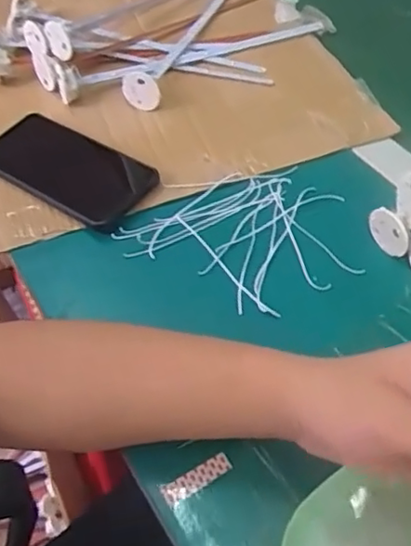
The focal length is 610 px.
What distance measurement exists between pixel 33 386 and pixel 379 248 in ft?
0.894

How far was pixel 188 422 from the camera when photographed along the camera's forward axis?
1.115ft

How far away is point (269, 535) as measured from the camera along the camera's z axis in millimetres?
354

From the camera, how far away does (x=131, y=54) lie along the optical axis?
0.669m

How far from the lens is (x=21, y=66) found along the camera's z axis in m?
0.681

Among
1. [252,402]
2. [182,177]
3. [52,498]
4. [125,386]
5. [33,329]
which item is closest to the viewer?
[252,402]

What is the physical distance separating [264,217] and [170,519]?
249mm

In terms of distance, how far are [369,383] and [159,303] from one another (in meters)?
0.225

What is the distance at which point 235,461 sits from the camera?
38.3 centimetres

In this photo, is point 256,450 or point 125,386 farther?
point 256,450

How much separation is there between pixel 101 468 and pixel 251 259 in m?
0.499

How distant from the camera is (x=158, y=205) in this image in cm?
52.3

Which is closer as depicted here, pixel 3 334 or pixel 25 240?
pixel 3 334

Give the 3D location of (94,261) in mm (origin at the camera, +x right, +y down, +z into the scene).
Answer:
(-90, -9, 497)

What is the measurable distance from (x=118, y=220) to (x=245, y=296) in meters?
0.134

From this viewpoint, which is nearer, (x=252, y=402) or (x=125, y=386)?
(x=252, y=402)

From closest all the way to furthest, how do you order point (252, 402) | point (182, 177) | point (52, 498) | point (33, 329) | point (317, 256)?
point (252, 402), point (33, 329), point (317, 256), point (182, 177), point (52, 498)

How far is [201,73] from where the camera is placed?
64.4 cm

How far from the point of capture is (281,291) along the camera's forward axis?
46.0cm

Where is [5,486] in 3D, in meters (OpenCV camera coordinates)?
(-0.180, 0.192, 0.557)

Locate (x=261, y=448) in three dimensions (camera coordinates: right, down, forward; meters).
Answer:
(0.036, 0.111, 0.386)

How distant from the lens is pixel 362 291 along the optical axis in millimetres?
451

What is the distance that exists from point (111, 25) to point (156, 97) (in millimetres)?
168
